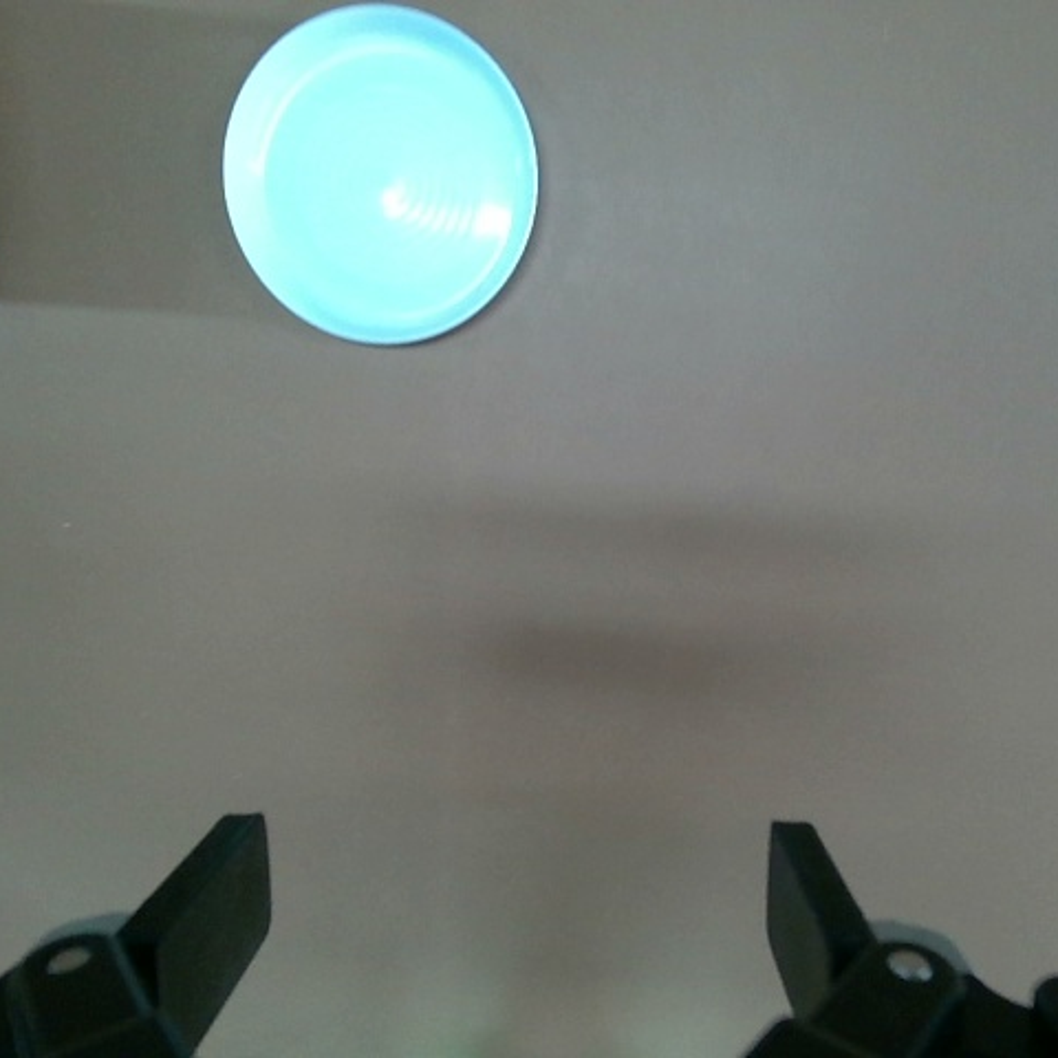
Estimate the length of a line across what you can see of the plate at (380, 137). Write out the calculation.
Physical span ≈ 18.7 cm
Opposite edges: (223, 174), (536, 174)
Apparent span = 536 - 223 = 313 px
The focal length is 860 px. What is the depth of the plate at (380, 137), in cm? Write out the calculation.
Distance from the camera = focal length * physical span / apparent span = 860 * 18.7 / 313 = 51.4 cm
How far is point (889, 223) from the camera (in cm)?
50.4
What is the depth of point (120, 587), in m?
0.570
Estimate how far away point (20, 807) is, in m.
0.606
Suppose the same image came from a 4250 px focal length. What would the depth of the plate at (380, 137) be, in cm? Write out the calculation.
Distance from the camera = focal length * physical span / apparent span = 4250 * 18.7 / 313 = 253.9 cm
